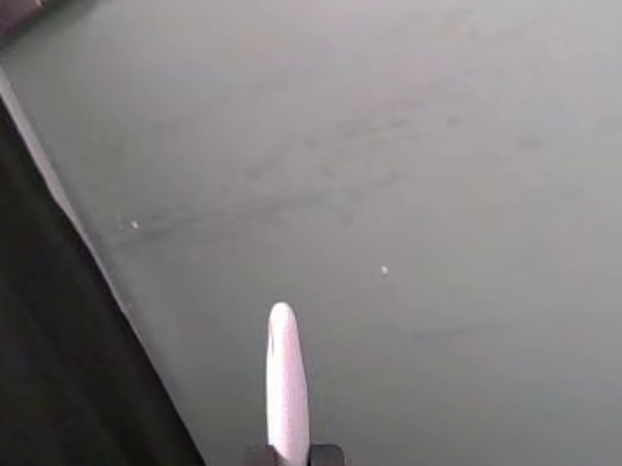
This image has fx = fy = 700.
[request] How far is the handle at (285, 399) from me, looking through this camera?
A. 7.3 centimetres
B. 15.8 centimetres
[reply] B
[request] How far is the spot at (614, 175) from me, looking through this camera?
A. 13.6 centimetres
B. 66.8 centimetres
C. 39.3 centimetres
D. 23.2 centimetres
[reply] B
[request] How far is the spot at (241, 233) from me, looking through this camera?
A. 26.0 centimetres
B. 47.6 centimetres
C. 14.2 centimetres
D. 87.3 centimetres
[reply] D
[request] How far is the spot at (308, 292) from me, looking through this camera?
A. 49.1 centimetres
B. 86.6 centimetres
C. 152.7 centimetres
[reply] B
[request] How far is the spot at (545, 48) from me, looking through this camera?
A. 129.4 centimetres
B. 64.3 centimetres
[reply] B
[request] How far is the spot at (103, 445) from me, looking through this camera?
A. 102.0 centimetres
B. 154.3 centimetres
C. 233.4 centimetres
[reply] A
